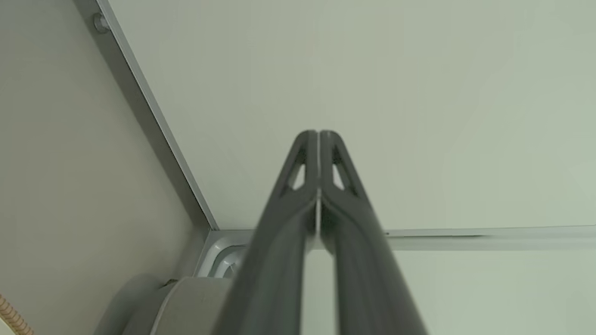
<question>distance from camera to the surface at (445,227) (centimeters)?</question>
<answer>Depth: 85.3 centimeters.</answer>
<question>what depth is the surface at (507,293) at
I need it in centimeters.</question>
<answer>The depth is 95.1 centimeters.</answer>
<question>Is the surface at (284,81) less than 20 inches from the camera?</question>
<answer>No</answer>
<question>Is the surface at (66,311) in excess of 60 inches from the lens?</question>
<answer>No</answer>
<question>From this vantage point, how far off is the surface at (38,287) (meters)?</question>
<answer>Approximately 0.569 meters.</answer>
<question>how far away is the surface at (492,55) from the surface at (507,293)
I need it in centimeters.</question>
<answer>Around 67.2 centimeters, point to point.</answer>
